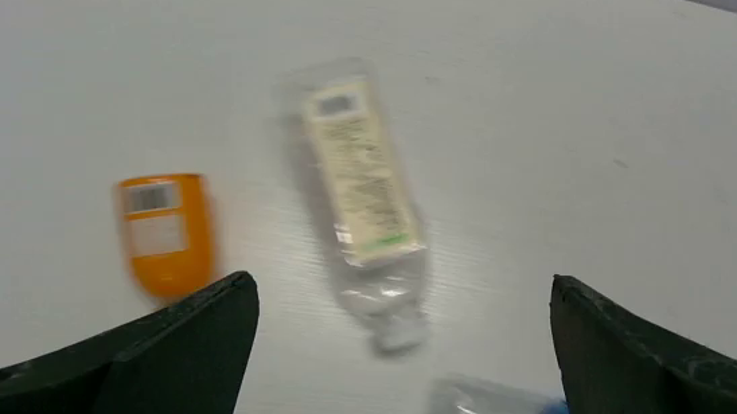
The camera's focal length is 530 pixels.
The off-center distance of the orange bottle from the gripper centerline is 17.8cm left.
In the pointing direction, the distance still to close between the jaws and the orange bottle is 16.4cm.
